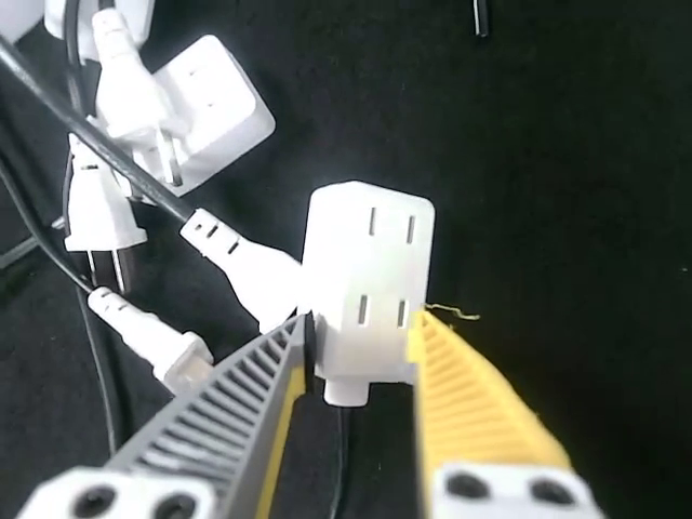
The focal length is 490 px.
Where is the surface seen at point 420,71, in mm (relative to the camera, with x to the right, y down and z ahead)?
(27, -57, 156)

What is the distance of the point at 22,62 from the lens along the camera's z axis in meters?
0.128

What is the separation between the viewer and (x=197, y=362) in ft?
0.443

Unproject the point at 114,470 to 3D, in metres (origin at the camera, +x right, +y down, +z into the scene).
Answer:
(-0.034, 0.034, 0.077)

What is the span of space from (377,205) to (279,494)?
8.7 cm

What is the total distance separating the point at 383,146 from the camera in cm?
15.4

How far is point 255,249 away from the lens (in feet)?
0.448

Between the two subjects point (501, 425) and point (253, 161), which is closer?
point (501, 425)

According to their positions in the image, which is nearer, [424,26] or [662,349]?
[662,349]

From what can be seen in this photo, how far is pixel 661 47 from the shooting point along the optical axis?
0.147 m

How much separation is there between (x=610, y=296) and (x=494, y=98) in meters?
0.067

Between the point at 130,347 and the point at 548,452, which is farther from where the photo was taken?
the point at 130,347

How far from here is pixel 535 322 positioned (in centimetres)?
13.9

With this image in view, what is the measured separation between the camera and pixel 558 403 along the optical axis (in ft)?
0.442

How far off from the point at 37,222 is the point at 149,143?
0.187 feet

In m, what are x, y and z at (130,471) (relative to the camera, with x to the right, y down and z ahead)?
(-0.032, 0.034, 0.078)

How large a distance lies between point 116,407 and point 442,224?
0.114 m

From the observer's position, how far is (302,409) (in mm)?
144

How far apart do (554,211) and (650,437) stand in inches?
2.57

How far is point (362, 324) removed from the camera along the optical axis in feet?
0.398

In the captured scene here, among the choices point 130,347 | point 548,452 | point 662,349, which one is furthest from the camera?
point 130,347

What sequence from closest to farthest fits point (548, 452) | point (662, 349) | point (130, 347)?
point (548, 452)
point (662, 349)
point (130, 347)
